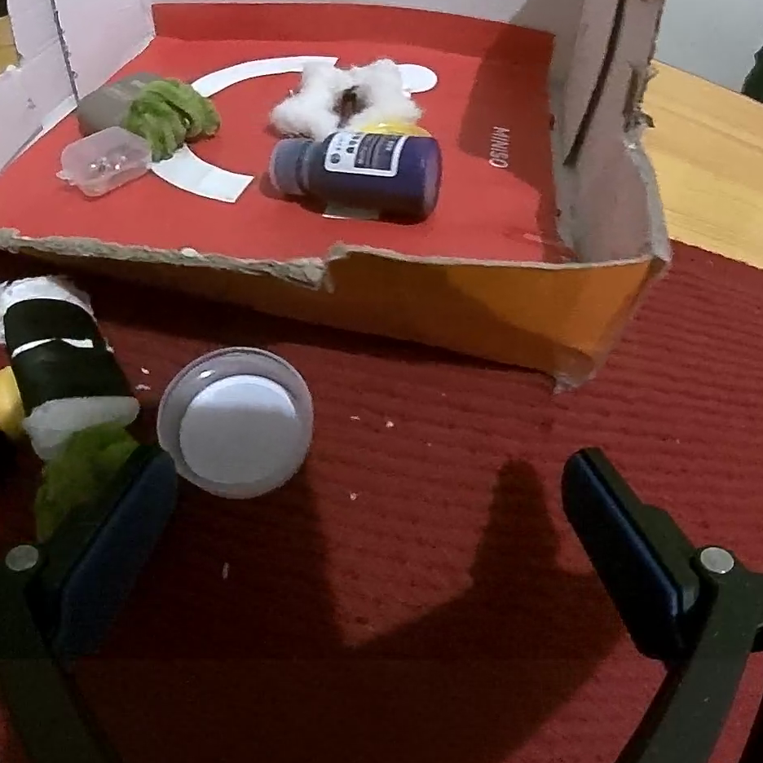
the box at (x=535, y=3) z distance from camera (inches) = 9.0
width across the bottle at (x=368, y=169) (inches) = 1.1
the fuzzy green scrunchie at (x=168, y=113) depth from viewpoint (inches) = 7.5
